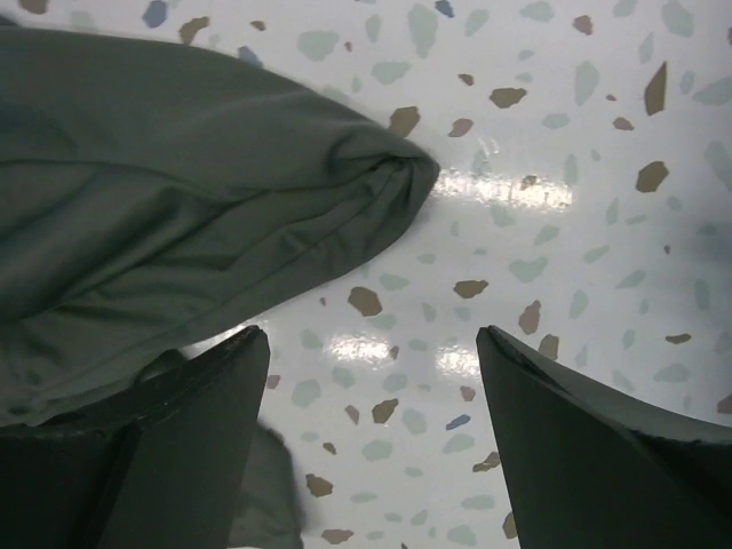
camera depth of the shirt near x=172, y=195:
0.223 m.
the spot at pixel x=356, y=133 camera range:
0.221 m.
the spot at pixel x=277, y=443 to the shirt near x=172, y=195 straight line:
0.164 m.
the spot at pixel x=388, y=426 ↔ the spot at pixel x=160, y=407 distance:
0.218 m.
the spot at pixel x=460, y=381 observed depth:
0.274 m.
